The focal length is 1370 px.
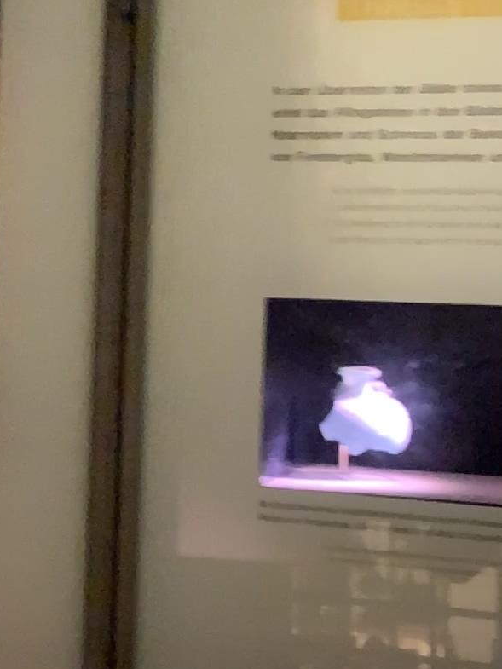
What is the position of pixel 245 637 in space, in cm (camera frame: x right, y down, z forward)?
(-1, 24, 110)

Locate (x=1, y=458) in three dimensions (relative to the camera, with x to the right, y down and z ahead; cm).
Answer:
(-21, 10, 116)

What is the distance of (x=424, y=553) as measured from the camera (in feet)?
3.46

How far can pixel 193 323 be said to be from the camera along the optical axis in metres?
1.10

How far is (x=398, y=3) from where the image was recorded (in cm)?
105

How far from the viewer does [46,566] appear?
115 cm

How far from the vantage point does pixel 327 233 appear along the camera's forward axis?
1072mm

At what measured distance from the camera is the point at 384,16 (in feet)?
3.47

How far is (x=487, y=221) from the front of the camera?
3.41ft

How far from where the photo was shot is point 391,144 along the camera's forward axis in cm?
106

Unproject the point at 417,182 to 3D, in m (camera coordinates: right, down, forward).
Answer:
(0.13, -0.12, 1.05)

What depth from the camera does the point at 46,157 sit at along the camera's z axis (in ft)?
3.75
